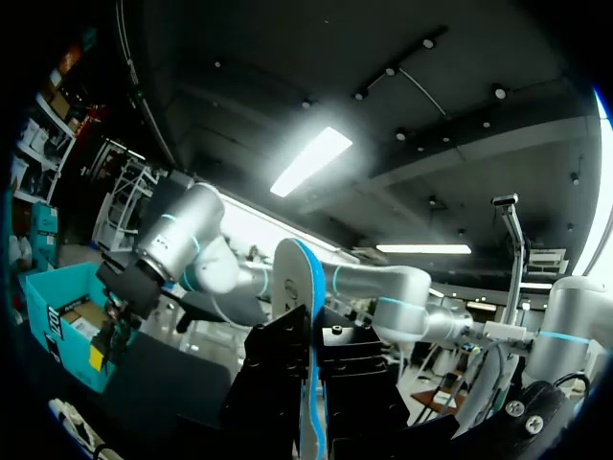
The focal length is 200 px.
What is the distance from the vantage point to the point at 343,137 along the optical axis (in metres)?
1.703

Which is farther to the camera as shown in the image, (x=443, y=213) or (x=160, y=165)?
(x=160, y=165)

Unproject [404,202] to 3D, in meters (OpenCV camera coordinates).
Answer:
(1.615, -0.584, 3.258)

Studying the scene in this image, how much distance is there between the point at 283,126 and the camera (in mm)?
2634

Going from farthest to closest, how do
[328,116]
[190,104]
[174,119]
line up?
[174,119] → [190,104] → [328,116]

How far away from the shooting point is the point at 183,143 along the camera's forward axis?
142.76 inches

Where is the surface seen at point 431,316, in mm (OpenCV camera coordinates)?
(334, 226, 465)

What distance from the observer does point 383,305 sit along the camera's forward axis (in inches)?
17.76

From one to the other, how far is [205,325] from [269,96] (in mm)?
2660

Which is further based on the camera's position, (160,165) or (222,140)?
(160,165)

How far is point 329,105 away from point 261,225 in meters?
3.045

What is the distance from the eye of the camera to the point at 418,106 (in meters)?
1.583

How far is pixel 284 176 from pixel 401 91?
187.9 centimetres

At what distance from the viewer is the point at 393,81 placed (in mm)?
1444

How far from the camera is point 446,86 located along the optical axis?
1.183 meters

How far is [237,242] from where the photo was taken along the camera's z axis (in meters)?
4.141

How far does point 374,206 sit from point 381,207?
13.3 centimetres

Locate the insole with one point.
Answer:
(295, 278)
